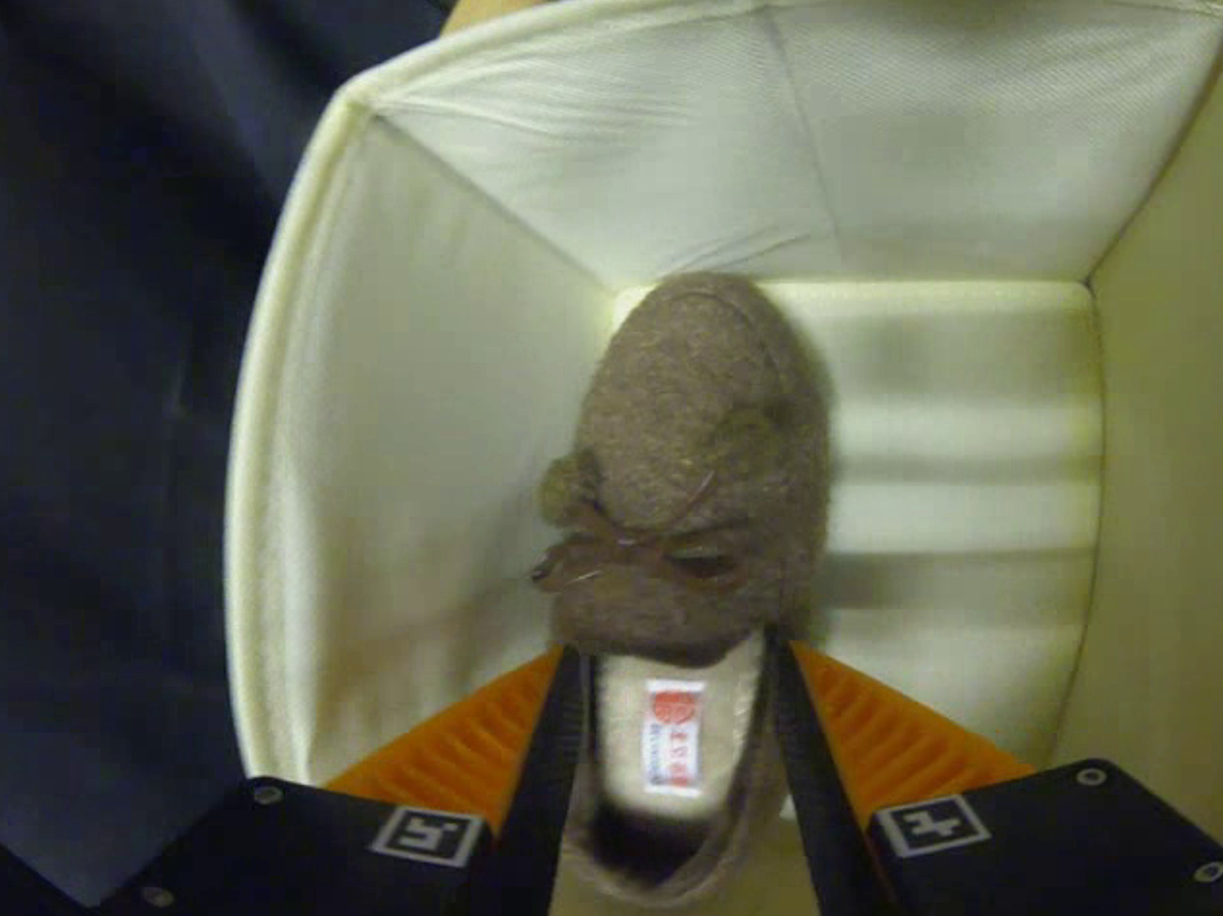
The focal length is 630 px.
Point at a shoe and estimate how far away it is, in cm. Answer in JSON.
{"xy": [685, 486], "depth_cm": 15.3}
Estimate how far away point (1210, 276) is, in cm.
10.4
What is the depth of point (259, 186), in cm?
55.8
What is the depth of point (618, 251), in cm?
19.5
